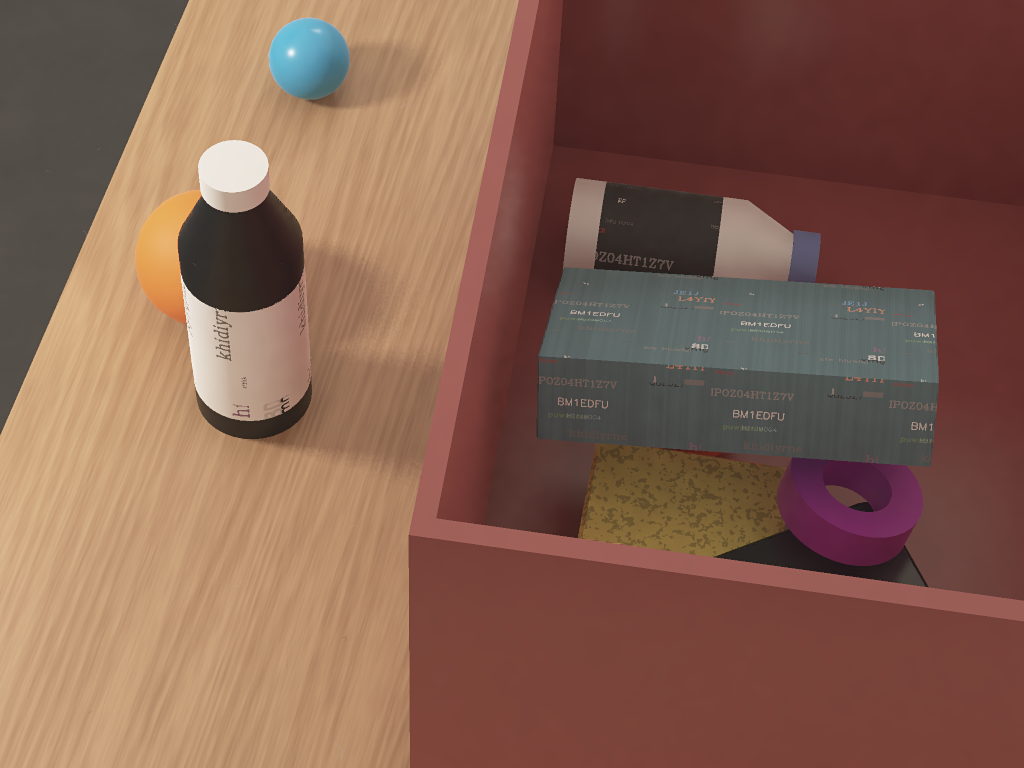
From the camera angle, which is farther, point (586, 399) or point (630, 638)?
point (586, 399)

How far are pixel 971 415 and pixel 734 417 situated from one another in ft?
0.659

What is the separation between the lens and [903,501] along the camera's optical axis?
1036 millimetres

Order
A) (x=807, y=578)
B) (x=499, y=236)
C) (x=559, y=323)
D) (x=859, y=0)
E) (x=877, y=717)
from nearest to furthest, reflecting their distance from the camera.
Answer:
(x=807, y=578) → (x=877, y=717) → (x=499, y=236) → (x=559, y=323) → (x=859, y=0)

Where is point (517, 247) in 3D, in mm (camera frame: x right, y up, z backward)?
(2, 62, -1078)

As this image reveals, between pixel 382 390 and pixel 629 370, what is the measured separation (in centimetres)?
19.4

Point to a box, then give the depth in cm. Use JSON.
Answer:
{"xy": [740, 366], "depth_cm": 98.9}

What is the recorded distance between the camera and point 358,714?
1.046 metres

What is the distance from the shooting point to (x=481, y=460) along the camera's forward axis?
1.034 meters

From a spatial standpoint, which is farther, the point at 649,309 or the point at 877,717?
the point at 649,309

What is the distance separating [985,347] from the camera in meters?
1.176

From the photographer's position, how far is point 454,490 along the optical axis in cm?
91.0

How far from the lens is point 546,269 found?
3.927 ft

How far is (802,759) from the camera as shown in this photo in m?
0.928

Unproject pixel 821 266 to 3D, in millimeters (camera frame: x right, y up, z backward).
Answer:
(157, 59, -1204)

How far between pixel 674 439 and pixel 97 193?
3.756 feet

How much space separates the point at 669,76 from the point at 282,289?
0.255 m

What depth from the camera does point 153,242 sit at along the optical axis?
113.4 cm
